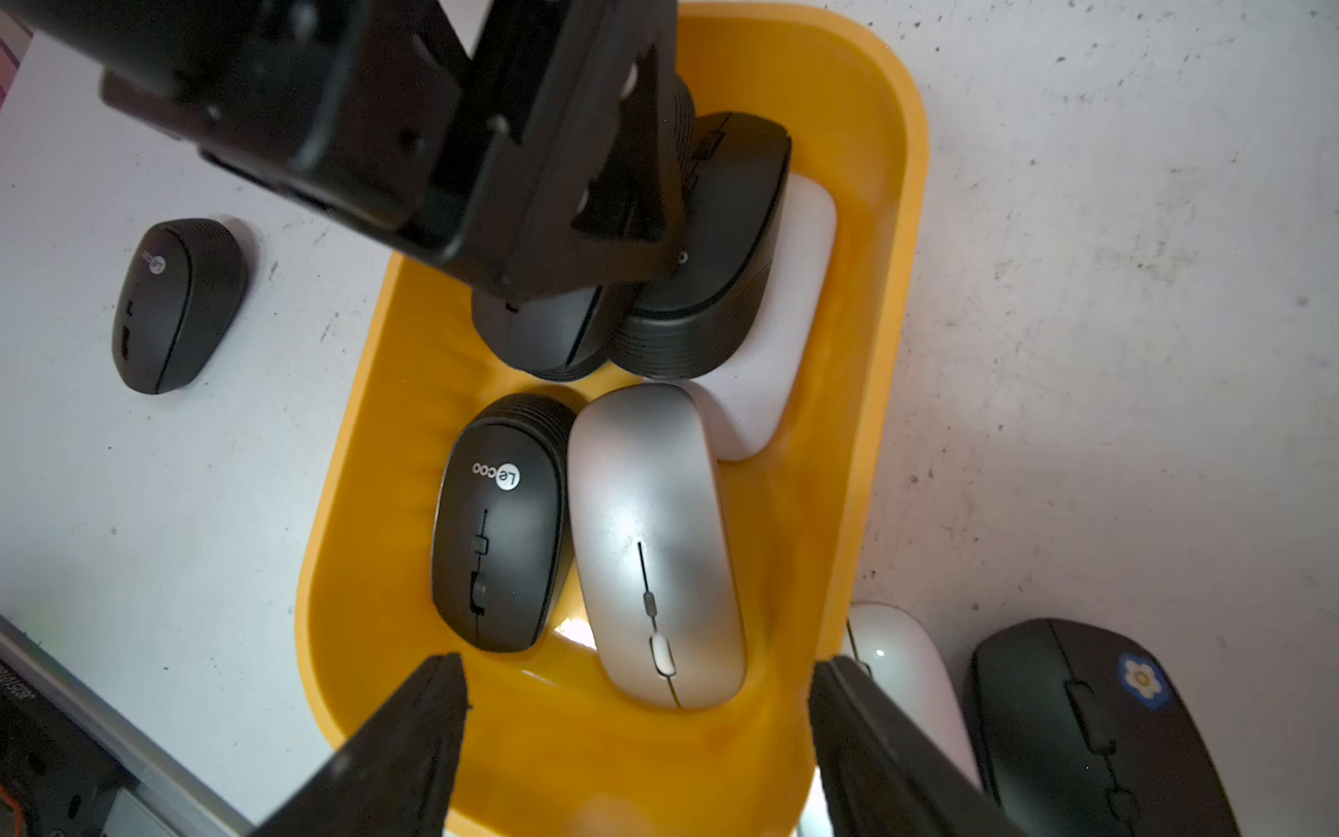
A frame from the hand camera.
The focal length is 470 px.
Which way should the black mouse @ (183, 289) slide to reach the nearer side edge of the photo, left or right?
Left

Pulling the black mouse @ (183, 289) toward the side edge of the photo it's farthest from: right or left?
Right

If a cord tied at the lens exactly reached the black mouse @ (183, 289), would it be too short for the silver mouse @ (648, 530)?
No

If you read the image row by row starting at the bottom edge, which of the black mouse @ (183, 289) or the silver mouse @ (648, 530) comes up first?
The silver mouse

